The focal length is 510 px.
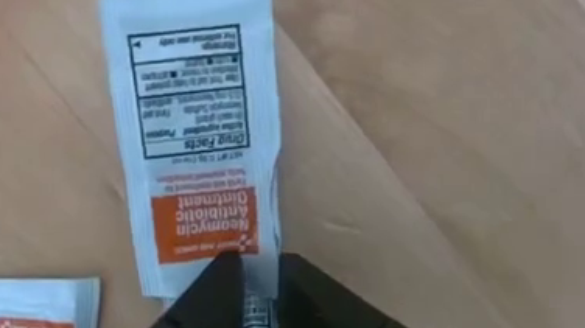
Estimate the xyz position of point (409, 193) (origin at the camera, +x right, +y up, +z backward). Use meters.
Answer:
(0.023, -0.006, -0.108)

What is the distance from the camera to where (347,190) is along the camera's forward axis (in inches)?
4.23

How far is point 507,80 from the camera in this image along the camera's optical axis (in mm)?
109

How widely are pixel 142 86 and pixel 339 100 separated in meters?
0.04

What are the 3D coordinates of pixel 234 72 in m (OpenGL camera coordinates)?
(-0.012, 0.018, -0.102)

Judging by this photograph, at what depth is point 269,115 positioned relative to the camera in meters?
0.10

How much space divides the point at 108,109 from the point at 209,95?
0.91 inches

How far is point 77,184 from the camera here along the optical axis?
4.14 inches

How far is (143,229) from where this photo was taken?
0.10m

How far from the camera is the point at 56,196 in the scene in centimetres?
10.5

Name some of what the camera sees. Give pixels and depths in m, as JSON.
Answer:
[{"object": "bench", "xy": [462, 108], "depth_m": 0.108}, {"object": "white ointment packet", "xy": [192, 132], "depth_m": 0.102}]

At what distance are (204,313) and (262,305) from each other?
3.0 centimetres

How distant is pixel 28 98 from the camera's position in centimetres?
10.5

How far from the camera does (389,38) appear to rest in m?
0.11
